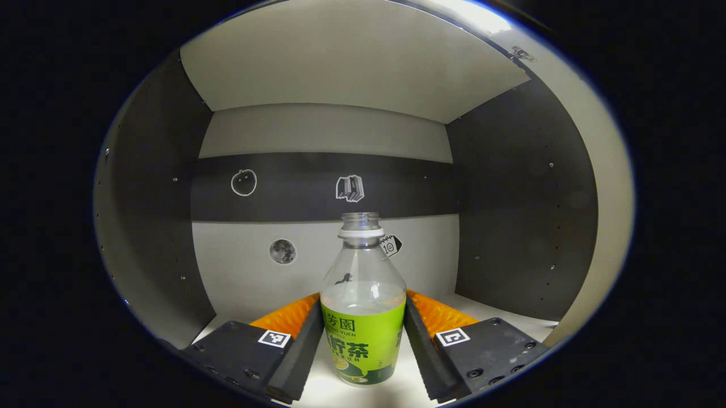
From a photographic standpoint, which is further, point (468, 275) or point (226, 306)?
point (468, 275)

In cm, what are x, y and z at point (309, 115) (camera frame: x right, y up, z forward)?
(-8.9, 17.7, 26.2)

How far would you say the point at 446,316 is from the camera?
0.284 feet

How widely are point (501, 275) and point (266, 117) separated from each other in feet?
1.648

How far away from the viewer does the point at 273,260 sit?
227 millimetres

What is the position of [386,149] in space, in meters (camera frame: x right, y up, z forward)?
(0.041, 0.110, 0.290)

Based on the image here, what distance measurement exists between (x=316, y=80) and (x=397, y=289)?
1.024 ft

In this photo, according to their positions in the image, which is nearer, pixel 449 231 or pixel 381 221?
pixel 381 221

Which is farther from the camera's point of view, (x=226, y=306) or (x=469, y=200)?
(x=469, y=200)

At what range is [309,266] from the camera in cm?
23.9

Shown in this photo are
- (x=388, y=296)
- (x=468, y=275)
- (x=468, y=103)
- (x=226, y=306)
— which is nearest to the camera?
(x=388, y=296)

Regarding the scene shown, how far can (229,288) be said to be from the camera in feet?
0.666

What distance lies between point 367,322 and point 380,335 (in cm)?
1.8

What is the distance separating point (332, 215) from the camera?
0.831 feet

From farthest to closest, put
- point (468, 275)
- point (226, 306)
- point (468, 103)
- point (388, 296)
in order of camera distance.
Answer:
point (468, 275) > point (468, 103) > point (226, 306) > point (388, 296)

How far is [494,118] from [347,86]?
0.258 metres

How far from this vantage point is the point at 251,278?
21.6 cm

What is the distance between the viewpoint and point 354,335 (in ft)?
0.292

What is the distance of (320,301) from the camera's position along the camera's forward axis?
11.0 cm

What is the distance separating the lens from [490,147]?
9.56 inches

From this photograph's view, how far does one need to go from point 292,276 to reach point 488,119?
44.0 cm

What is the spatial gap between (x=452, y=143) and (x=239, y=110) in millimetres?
433

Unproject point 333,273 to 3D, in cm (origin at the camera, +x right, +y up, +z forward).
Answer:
(-1.9, -5.0, 11.3)
